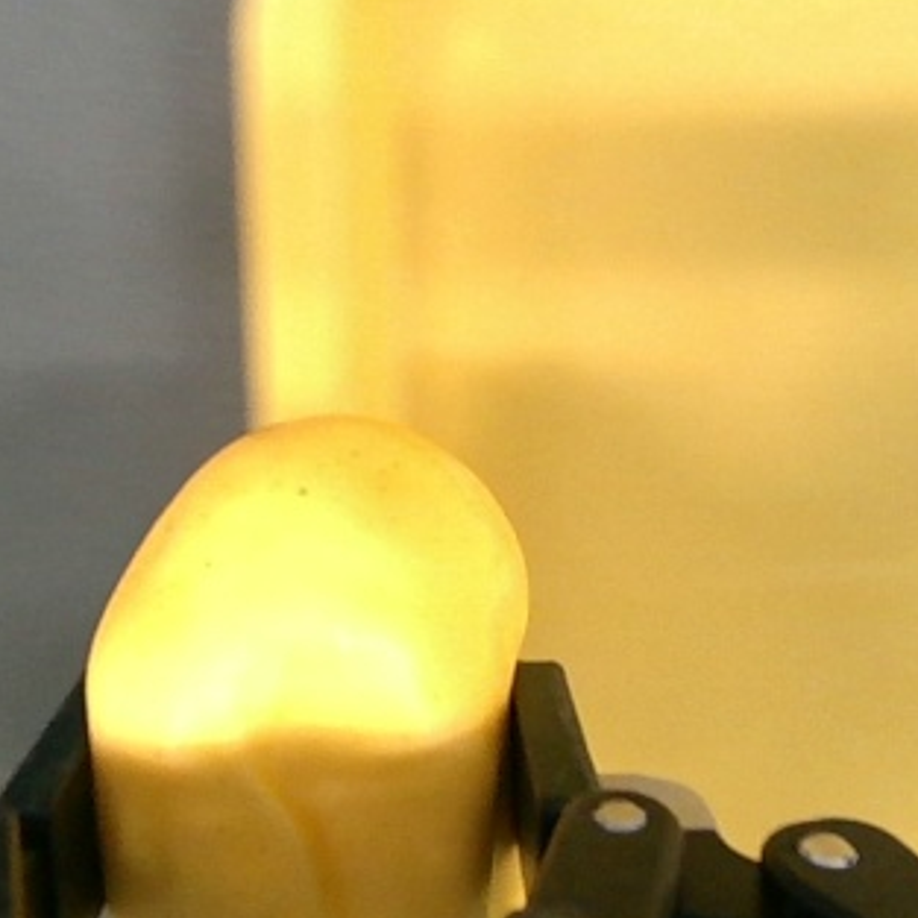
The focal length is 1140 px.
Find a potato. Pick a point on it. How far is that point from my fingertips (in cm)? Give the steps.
Where the fingertips would meet: pixel (324, 770), depth ≈ 16.4 cm
Potato: pixel (306, 725), depth ≈ 12.7 cm
Ahead = object depth - fingertip depth = 12.7 - 16.4 = -3.7 cm
Right of the fingertips ≈ 0.0 cm
Down from the fingertips ≈ -1.9 cm
Total distance = √(ahead² + right² + down²) = √((-3.7)² + 0.0² + (-1.9)²) = 4.2 cm
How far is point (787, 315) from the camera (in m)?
0.217
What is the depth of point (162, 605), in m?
0.132
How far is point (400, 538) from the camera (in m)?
0.137
